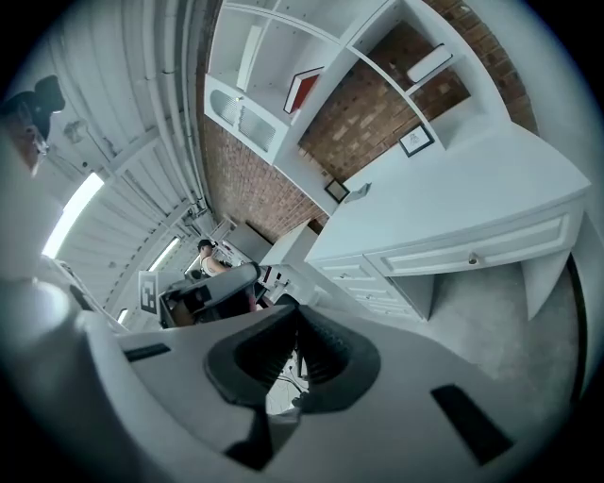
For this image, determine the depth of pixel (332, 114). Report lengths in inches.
26.6 inches.
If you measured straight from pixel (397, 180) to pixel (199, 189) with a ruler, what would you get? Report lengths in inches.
113.7 inches.
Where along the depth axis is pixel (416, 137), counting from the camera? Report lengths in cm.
47.2 centimeters.
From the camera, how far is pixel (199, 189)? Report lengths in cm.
222.4 centimeters.
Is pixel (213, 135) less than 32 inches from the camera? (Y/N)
N.
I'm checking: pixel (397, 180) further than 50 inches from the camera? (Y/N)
N.
